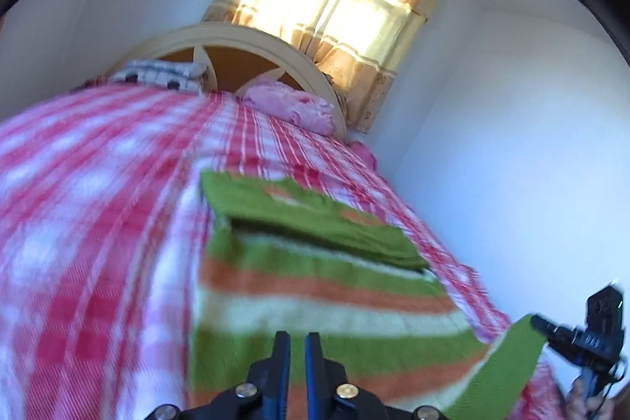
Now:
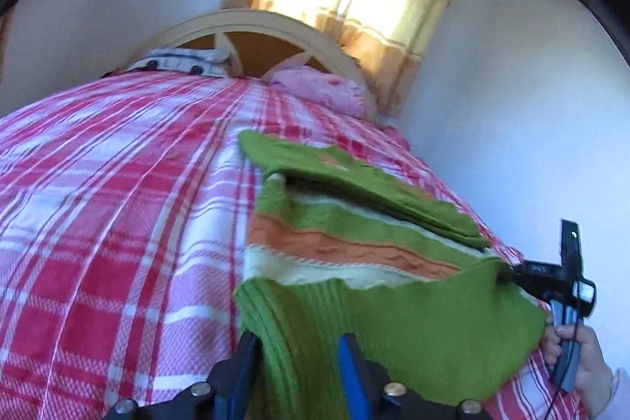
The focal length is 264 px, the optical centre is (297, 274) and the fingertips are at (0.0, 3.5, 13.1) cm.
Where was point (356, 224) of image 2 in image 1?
[286, 262]
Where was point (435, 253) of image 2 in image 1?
[361, 282]
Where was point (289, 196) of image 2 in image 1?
[232, 239]
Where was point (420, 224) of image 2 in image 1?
[354, 252]
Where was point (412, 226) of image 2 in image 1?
[343, 256]
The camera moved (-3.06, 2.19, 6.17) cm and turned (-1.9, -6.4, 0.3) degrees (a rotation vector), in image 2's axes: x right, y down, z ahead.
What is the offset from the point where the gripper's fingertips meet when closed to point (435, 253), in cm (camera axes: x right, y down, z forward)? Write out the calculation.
In image 1: (361, 282)
Lens distortion: too large to triangulate
Depth ≈ 27.0 cm
Right of the camera ≈ 15.6 cm
Down from the camera ≈ -2.4 cm
From the fingertips = (right, down, depth) - fingertips = (15.6, -2.4, 27.0) - (0.0, 3.5, 13.1) = (15.6, -5.9, 13.9) cm
Is that point where the fingertips would close? no
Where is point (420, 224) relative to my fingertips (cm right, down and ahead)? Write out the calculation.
In image 1: (354, 252)
Lens distortion: too large to triangulate
Depth ≈ 31.2 cm
Right of the camera ≈ 16.0 cm
Down from the camera ≈ -6.5 cm
From the fingertips = (right, down, depth) - fingertips = (16.0, -6.5, 31.2) - (0.0, 3.5, 13.1) = (16.0, -10.0, 18.1) cm
Is that point where the fingertips would close? no
